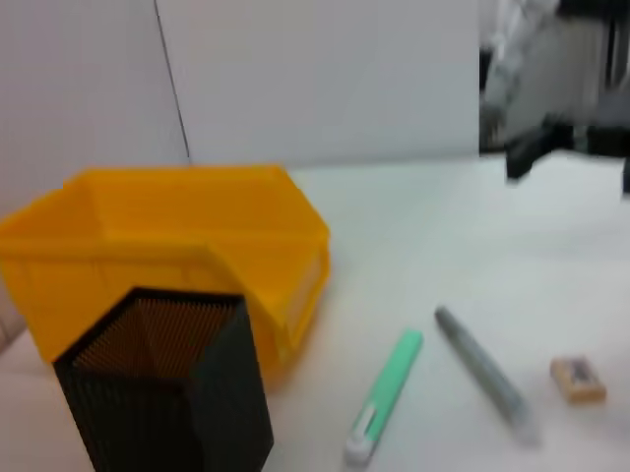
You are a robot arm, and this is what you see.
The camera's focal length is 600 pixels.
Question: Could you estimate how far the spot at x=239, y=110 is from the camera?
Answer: 80.6 centimetres.

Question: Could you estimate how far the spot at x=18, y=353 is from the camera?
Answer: 52.5 centimetres.

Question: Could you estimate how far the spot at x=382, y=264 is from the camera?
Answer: 61.2 centimetres.

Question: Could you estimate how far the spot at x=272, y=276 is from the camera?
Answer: 50.5 centimetres.

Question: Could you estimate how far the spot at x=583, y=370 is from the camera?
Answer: 41.5 centimetres.

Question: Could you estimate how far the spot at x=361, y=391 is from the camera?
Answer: 42.8 centimetres.

